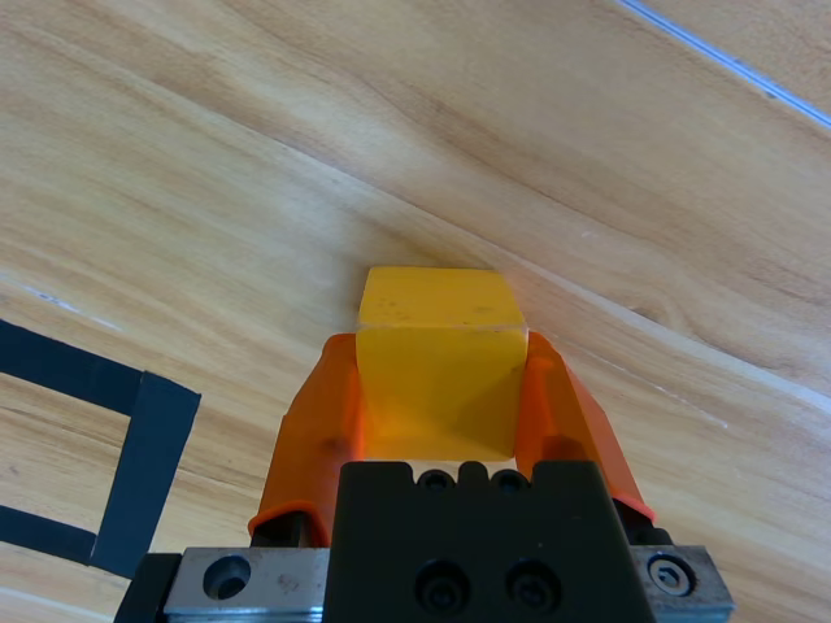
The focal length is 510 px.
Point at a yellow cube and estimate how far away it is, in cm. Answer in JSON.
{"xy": [443, 331], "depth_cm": 11.8}
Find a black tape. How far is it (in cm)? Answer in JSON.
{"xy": [160, 408], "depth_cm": 17.2}
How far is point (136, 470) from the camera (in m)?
0.18
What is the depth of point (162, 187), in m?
0.14
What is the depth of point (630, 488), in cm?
9.2
